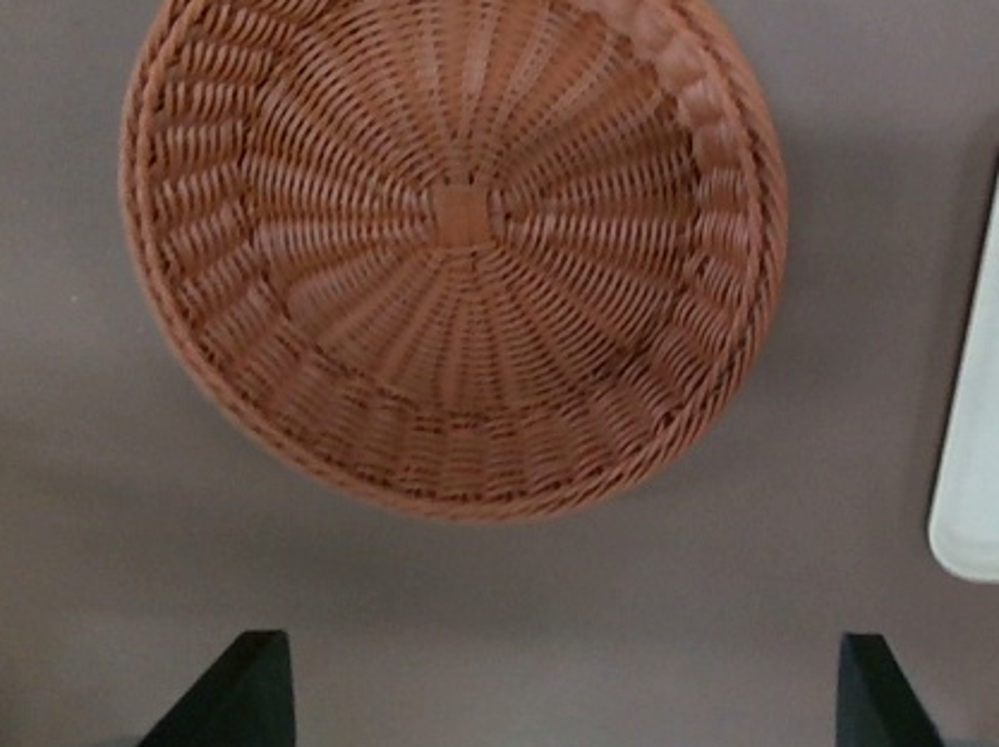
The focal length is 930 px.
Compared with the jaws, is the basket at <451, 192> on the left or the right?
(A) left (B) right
A

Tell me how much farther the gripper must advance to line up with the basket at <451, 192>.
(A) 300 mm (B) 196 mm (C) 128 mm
A

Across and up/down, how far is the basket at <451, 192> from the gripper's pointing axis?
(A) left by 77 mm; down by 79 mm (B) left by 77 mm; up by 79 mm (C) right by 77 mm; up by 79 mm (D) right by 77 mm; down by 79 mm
B

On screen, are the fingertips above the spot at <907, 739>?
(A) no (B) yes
B

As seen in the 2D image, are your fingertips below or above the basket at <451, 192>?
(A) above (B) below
B

